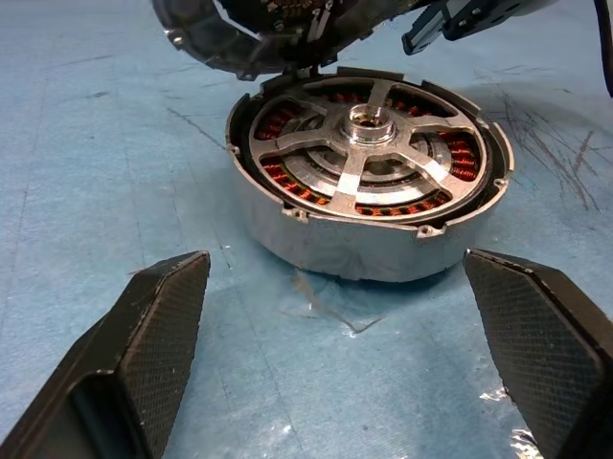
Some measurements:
Prompt: Q: distance between the housing at column 364, row 239 and the spot at pixel column 561, row 356 (m)? A rough figure will do. Answer in JSON.
Response: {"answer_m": 0.05}

Prompt: At what distance from the camera does the spot at pixel column 561, row 229 appear (m)? A rough figure will do. Answer in JSON.
Response: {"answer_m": 0.15}

Prompt: Is the spot at pixel column 561, row 356 at a shallower depth than the spot at pixel column 333, row 260? Answer in JSON.
Response: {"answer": true}

